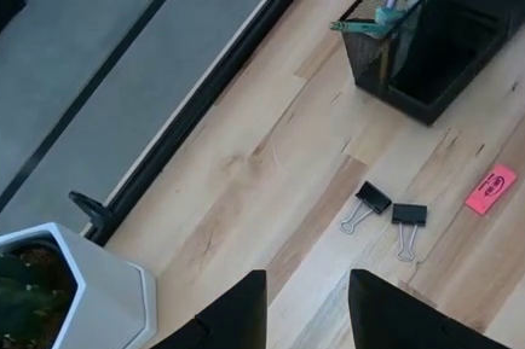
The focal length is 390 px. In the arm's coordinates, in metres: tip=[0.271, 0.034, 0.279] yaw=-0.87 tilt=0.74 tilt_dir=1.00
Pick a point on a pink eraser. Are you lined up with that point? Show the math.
Pink eraser: at (490, 190)
Where the gripper would land if lowered straight down: (367, 341)
Gap right in the picture: about 0.129 m
Gap up in the picture: about 0.139 m
Picture right, in the arm's axes = (cos(yaw), sin(yaw)) = (cos(-0.87), sin(-0.87)) = (0.645, -0.764)
Picture up, in the arm's axes = (-sin(yaw), cos(yaw)) = (0.764, 0.645)
Move = gap right * picture right + gap up * picture up = 0.129 * (0.645, -0.764) + 0.139 * (0.764, 0.645) = (0.189, -0.009) m
Goal = tip + move = (0.271, 0.034) + (0.189, -0.009) = (0.460, 0.025) m
Distance to move = sqrt(0.189^2 + (-0.009)^2) = 0.189 m
Lined up (within 0.02 m)? 0.189 >= 0.02, so no
